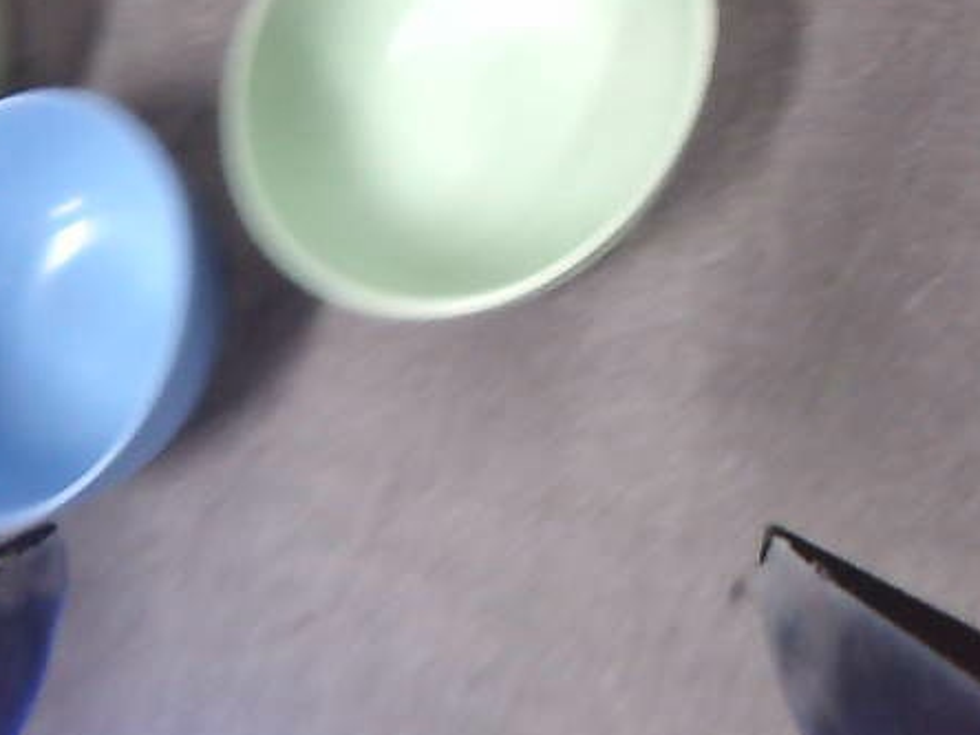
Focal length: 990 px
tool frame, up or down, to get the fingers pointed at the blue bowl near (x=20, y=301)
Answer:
down
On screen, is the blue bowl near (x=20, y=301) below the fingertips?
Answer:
no
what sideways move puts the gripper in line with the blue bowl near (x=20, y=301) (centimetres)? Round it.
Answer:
left: 15 centimetres
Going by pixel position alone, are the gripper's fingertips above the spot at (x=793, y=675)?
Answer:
yes
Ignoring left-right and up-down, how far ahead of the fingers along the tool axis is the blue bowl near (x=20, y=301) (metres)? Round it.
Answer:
0.24 metres
